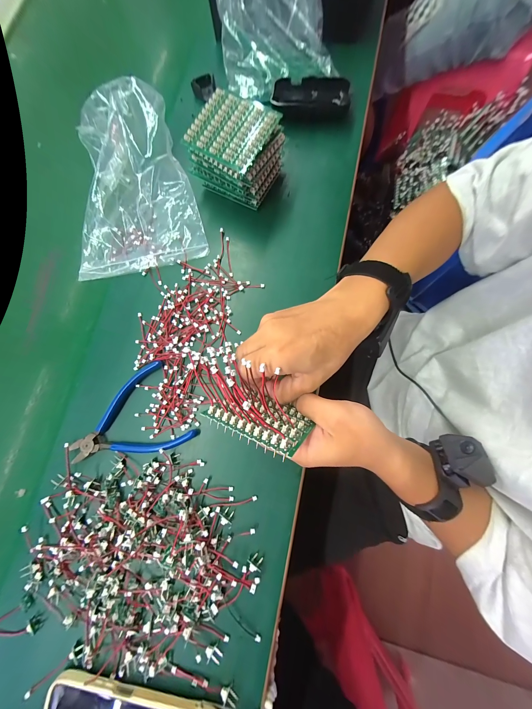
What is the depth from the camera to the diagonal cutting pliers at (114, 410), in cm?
28.4
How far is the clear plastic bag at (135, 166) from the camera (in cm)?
31.2
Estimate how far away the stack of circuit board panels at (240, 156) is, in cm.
30.6
